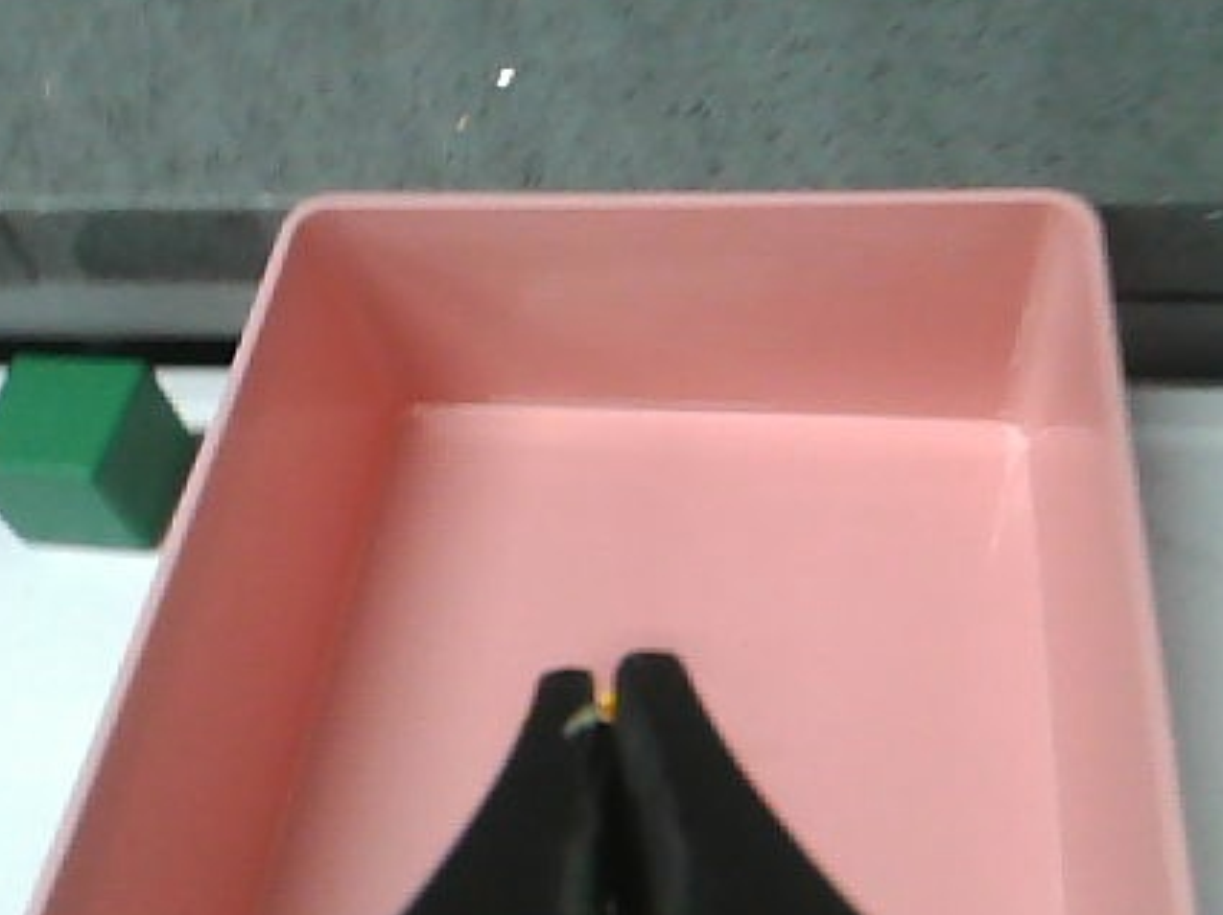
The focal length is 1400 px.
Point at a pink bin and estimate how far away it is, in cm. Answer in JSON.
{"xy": [798, 444], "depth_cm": 46.2}
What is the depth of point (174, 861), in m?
0.345
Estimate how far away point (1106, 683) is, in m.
0.342
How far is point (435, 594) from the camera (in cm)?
44.2
